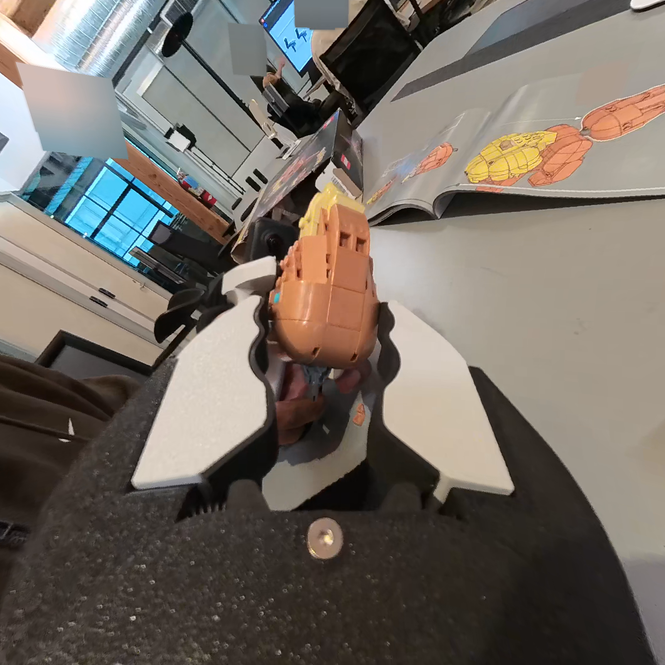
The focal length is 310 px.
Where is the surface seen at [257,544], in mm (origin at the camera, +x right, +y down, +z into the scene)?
(-12, 33, 50)

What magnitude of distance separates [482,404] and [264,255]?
0.781ft

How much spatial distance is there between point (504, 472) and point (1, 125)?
5032 millimetres

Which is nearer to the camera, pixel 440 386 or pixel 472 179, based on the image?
pixel 440 386

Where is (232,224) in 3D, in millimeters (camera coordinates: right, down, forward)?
(-817, -881, 2474)

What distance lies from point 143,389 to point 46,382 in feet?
1.047

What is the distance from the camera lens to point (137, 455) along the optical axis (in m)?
0.066

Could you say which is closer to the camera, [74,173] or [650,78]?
[650,78]

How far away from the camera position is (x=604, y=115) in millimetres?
218

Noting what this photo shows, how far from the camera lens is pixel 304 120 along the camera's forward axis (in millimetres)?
3677

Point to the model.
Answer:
(328, 300)

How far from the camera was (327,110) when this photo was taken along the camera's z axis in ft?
12.253

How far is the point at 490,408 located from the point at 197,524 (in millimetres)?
70

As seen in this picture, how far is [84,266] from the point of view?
10.845ft

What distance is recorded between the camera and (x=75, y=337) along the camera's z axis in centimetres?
69.4

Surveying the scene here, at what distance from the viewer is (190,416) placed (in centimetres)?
7.4

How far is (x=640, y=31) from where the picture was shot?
0.824 feet

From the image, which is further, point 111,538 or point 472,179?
point 472,179

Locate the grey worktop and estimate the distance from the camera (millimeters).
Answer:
(517, 352), 183 millimeters
